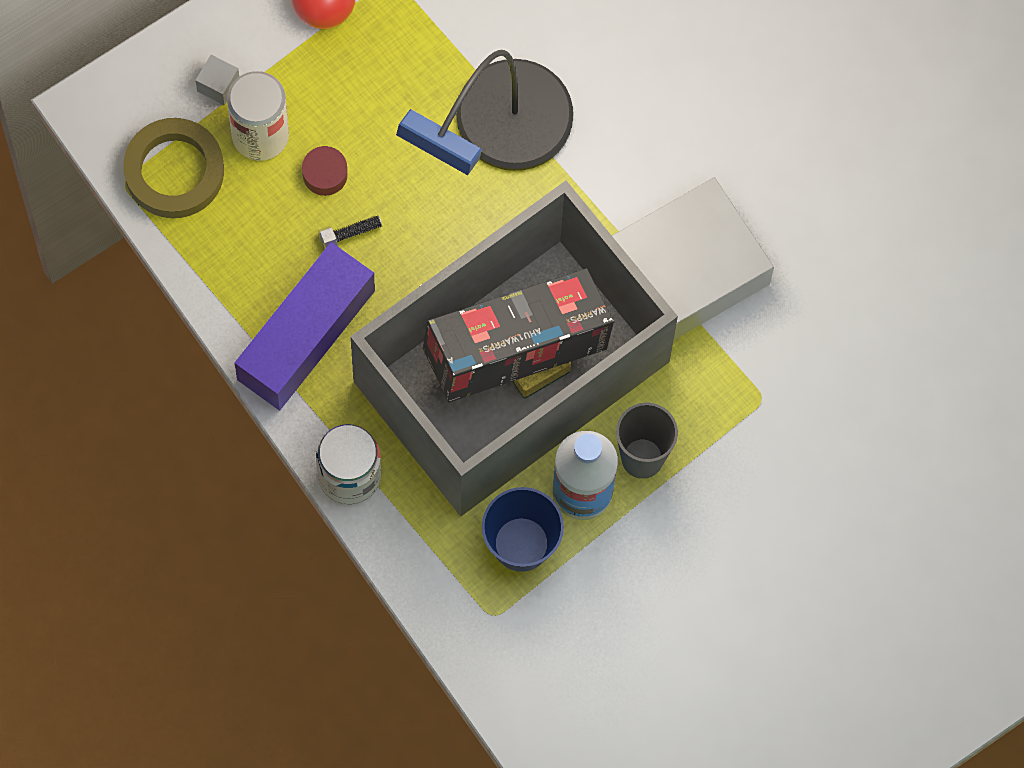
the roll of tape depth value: 4.75 meters
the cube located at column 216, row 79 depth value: 4.76 meters
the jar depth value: 4.56 meters
